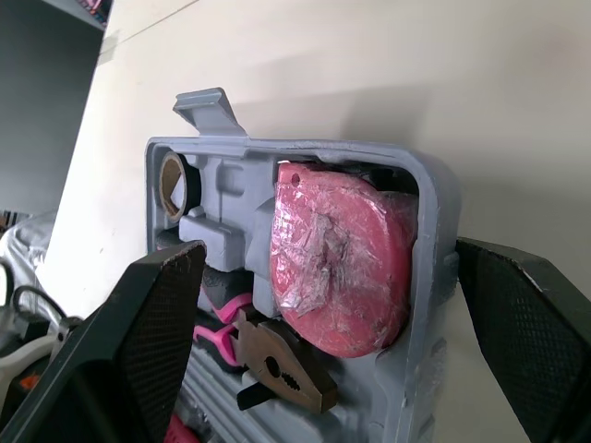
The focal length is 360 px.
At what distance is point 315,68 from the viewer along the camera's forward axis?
0.563 feet

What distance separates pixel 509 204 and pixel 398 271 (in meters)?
0.04

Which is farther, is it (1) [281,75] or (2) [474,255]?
(1) [281,75]

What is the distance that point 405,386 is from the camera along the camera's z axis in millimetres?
93

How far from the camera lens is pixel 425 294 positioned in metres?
0.09

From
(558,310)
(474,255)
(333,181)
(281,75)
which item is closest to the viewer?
(558,310)

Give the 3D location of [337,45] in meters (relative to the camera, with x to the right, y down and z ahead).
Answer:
(0.019, -0.081, 0.163)

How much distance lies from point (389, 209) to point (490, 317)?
0.113ft

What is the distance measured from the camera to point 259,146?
0.13m

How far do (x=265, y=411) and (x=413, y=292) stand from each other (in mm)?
96

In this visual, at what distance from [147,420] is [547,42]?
0.446 feet

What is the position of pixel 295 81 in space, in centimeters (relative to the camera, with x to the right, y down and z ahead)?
(0.0, -7.1, 18.2)

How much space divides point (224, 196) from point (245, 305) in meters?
0.06

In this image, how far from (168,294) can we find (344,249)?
0.05 metres

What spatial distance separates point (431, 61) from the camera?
0.417 feet

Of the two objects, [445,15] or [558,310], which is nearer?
[558,310]

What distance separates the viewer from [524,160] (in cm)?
9.8

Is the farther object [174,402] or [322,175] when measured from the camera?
[322,175]

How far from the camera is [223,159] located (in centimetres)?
17.9

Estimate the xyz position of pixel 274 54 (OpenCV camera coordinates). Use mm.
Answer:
(-11, -93, 199)

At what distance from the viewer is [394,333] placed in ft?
0.31

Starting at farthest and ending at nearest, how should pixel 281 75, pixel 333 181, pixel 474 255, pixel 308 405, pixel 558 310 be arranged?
pixel 281 75
pixel 308 405
pixel 333 181
pixel 474 255
pixel 558 310

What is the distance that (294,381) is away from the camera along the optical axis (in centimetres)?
13.8
